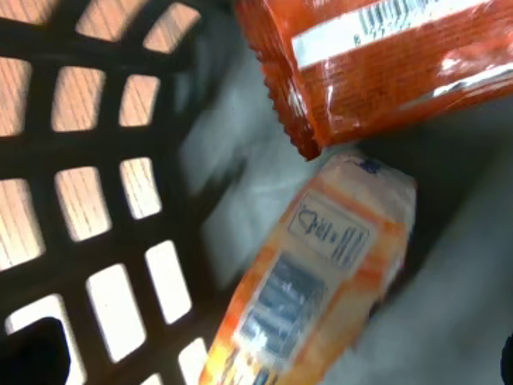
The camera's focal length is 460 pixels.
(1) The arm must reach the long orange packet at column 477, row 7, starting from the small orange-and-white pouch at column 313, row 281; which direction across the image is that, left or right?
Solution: right
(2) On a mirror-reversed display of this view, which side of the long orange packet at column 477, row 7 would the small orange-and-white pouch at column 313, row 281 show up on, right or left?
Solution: right
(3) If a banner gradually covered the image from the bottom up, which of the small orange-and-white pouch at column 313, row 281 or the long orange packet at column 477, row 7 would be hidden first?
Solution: the small orange-and-white pouch
